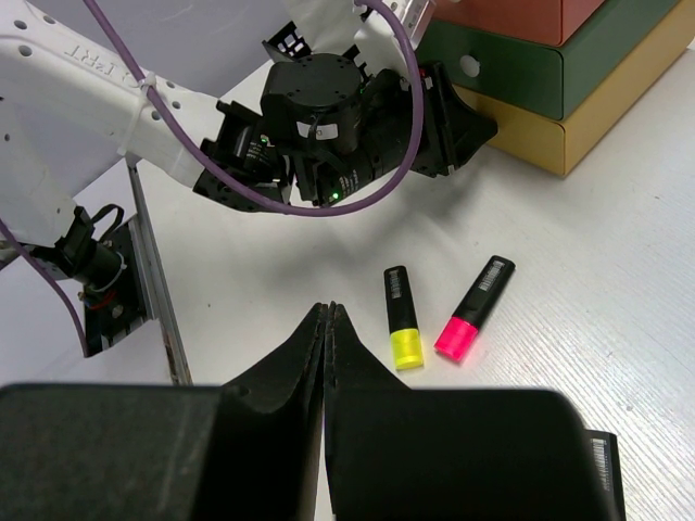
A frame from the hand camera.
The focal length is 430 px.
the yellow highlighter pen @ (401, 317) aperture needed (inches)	1.1
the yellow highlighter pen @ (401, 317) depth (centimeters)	40.1
